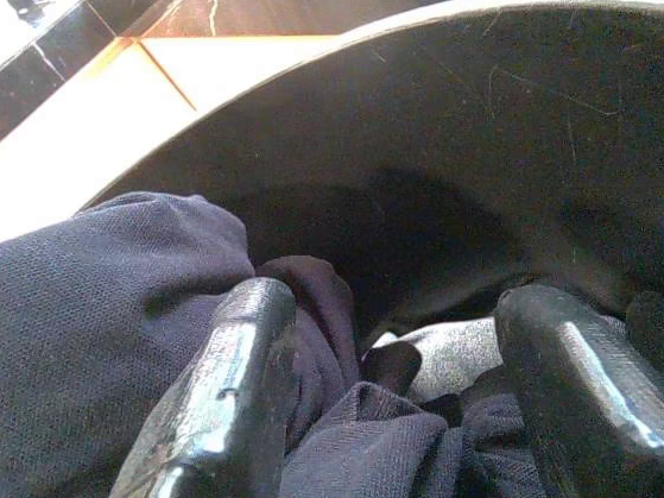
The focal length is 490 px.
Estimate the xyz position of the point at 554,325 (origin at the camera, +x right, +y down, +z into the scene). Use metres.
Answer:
(0.035, 0.012, 0.074)

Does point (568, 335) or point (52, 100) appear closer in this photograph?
point (568, 335)

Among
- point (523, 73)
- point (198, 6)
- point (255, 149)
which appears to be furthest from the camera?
point (198, 6)

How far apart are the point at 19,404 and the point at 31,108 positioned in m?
1.01

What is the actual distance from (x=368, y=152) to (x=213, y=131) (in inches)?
2.78

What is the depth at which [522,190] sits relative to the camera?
0.611 ft

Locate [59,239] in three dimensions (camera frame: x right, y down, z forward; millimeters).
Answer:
(-65, -2, 117)

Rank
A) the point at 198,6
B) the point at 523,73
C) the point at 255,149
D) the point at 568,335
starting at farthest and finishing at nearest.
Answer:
the point at 198,6
the point at 255,149
the point at 523,73
the point at 568,335

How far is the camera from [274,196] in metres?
0.24

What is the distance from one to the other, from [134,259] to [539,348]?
10.0cm

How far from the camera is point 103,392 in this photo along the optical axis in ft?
0.35

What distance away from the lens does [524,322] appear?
0.08 meters

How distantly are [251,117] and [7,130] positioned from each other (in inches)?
35.91

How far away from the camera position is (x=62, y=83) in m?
0.94

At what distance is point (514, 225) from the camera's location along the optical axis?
0.20 m

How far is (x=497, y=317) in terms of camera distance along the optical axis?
100mm

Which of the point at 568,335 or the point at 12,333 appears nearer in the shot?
the point at 568,335

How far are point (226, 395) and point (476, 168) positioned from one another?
15.6cm

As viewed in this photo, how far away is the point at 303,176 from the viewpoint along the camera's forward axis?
0.23 metres

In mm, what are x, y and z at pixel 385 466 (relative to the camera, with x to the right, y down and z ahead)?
(12, 47, 104)

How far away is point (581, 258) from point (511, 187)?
0.04 metres

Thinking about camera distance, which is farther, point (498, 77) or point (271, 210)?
point (271, 210)

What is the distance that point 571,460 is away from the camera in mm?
67
